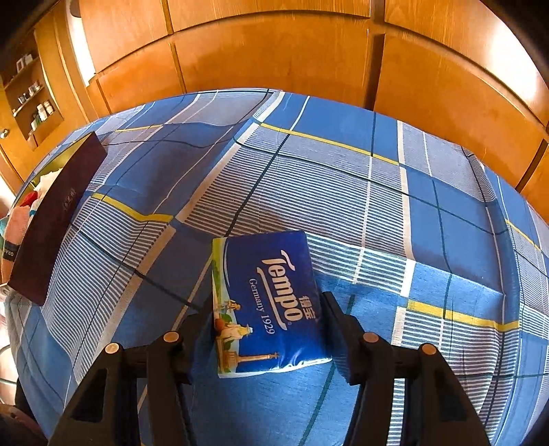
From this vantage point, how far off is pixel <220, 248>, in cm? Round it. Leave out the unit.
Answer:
11
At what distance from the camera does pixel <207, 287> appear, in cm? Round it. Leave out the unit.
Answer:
13
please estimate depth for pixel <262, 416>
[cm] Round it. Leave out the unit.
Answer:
8
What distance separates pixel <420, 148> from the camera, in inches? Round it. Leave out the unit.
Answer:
8
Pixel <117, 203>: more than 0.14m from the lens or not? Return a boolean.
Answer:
true
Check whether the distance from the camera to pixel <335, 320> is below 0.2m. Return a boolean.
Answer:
true
